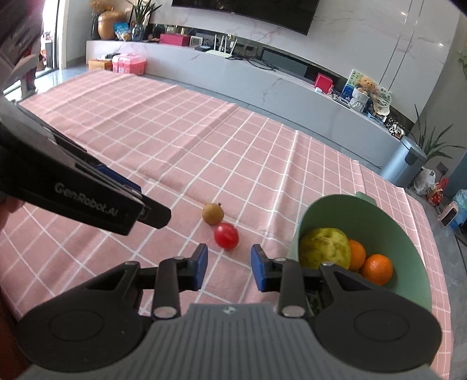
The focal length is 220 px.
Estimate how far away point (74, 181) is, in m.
0.07
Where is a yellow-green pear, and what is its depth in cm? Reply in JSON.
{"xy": [325, 248], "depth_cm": 18.8}
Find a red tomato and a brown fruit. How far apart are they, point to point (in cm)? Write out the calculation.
Red tomato: pixel (226, 235), depth ≈ 22.7 cm
Brown fruit: pixel (212, 214), depth ≈ 24.4 cm
Offset across the image ≈ 2.6 cm
Depth offset = 24.4 - 22.7 = 1.7 cm
Straight-line distance = √(offset across the image² + depth offset²) = √(2.6² + 1.7²) = 3.1 cm
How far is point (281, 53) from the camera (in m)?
1.54
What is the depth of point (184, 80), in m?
1.65
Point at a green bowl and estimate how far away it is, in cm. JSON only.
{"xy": [388, 233], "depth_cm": 22.4}
